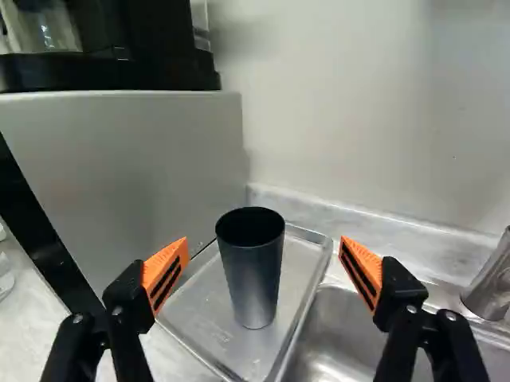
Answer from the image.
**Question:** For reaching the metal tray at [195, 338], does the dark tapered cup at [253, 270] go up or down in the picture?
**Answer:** down

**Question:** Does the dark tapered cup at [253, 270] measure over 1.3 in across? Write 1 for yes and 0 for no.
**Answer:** 1

